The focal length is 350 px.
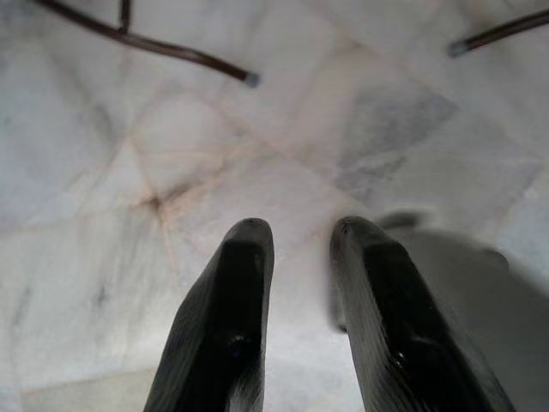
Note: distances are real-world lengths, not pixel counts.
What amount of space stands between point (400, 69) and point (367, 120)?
11.6 cm

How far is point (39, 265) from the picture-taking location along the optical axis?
705 mm

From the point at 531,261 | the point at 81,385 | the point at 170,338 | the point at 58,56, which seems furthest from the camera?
the point at 58,56

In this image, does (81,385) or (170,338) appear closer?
(170,338)

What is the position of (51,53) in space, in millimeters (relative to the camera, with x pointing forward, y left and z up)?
(812, 531, 356)

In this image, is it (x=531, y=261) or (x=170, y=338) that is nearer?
(x=170, y=338)

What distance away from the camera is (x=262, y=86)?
67.5cm

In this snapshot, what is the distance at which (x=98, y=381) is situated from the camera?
68.6 cm

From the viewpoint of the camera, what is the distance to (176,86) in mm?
692

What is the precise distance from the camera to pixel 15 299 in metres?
0.708

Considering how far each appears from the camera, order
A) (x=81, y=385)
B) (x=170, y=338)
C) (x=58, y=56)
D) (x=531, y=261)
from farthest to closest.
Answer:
(x=58, y=56), (x=81, y=385), (x=531, y=261), (x=170, y=338)

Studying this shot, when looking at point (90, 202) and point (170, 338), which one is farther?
point (90, 202)

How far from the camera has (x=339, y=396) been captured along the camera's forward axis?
0.643 metres

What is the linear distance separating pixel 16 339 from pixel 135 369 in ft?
0.846

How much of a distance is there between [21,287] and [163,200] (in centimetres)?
34.9

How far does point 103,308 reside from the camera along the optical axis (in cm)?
68.8

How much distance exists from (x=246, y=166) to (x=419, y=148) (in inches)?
12.72

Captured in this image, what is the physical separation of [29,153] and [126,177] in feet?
0.819

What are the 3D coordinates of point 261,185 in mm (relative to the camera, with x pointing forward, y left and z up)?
(667, 33, 37)

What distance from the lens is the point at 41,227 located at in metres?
0.710

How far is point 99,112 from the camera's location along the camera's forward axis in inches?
28.53

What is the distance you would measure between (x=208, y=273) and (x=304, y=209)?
1.937ft

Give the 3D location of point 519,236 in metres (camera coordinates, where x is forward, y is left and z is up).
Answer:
(0.622, -0.432, -0.056)
